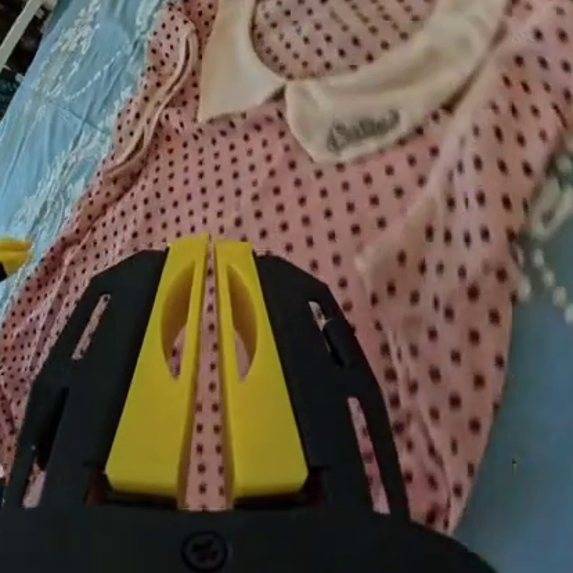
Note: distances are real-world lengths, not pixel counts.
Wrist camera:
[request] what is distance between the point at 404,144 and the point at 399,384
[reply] Straight line: 16.0 cm.
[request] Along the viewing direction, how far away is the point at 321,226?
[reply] Close to 27.9 cm.
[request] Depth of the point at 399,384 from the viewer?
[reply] The depth is 22.9 cm.
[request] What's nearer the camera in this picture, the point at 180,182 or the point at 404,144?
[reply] The point at 404,144 is closer.
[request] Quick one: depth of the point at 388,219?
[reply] Roughly 25.7 cm.
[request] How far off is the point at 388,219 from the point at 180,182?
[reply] My estimate is 21.2 cm.
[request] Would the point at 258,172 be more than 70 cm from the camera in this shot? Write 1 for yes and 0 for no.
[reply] 0
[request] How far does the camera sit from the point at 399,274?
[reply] Somewhere near 24.5 cm.
